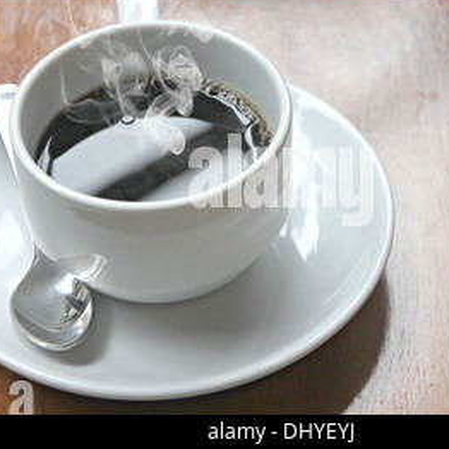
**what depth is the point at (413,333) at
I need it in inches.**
17.8 inches.

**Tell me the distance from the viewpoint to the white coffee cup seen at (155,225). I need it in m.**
0.402 meters.

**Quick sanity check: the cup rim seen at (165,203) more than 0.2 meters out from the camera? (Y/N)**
Y.

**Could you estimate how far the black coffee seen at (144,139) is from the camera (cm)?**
45.8 centimeters.

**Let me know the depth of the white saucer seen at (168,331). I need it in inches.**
17.0 inches.

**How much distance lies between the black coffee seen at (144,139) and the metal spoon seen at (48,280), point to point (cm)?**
5.7 centimeters.

